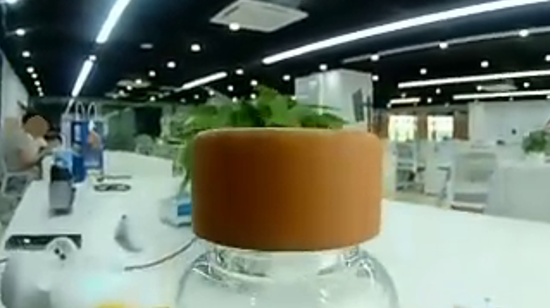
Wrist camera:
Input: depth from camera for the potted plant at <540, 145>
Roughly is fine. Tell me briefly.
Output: Its depth is about 2.8 m.
